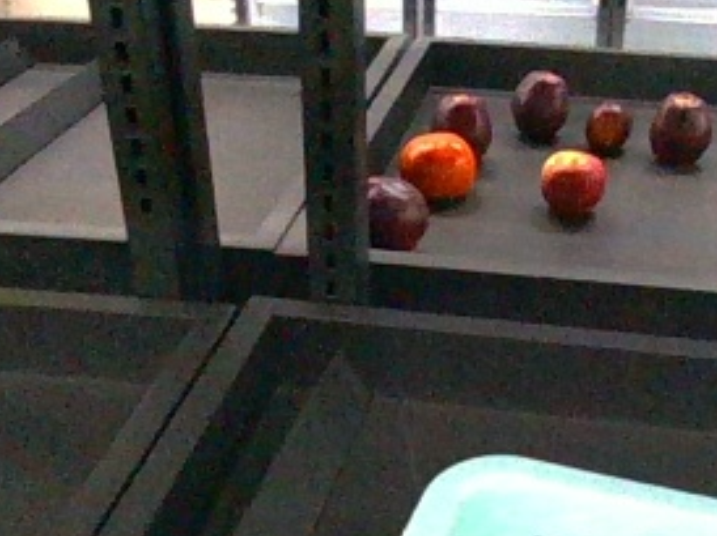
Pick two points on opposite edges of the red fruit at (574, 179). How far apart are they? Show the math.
Real span ≈ 8.0 cm
Edges: (574, 150), (574, 220)
Apparent span = 220 - 150 = 70 px
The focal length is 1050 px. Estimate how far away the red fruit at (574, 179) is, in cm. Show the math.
Distance = focal length * real span / apparent span = 1050 * 8.0 / 70 = 120.0 cm
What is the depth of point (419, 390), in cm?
86.0
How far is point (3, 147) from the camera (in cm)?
130.0
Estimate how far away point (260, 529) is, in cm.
70.6
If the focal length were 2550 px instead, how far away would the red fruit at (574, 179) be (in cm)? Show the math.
Distance = focal length * real span / apparent span = 2550 * 8.0 / 70 = 291.4 cm
